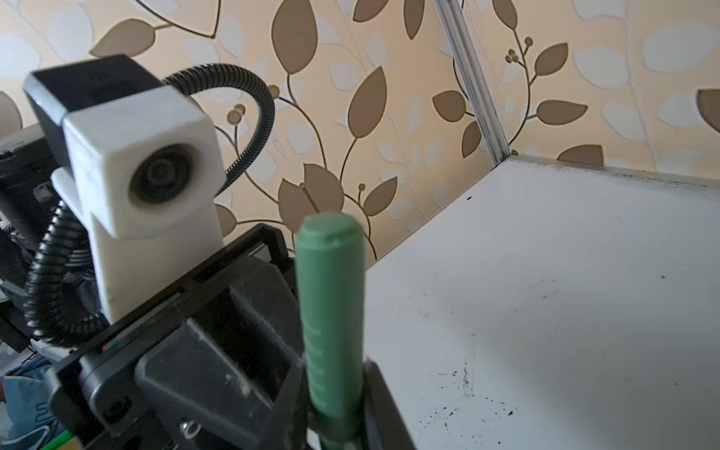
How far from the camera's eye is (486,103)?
0.800 metres

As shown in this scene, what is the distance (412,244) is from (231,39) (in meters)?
0.538

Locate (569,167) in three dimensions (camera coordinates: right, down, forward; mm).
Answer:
(412, -110, 682)

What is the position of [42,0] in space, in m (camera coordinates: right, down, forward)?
(-0.517, -0.342, 0.459)

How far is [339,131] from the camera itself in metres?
0.710

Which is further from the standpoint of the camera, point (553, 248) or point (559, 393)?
point (553, 248)

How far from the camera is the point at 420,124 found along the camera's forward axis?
2.568ft

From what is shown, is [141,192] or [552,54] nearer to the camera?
[141,192]

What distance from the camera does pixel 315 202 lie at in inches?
28.86

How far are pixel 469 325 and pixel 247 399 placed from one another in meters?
0.460

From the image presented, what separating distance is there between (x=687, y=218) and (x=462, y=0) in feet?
1.775

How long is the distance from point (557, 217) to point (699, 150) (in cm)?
19.9

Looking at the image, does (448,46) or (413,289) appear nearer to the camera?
(413,289)

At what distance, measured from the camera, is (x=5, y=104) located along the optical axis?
480 mm

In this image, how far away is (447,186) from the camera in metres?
0.861

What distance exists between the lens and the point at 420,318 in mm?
566

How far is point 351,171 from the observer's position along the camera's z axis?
74.7 cm
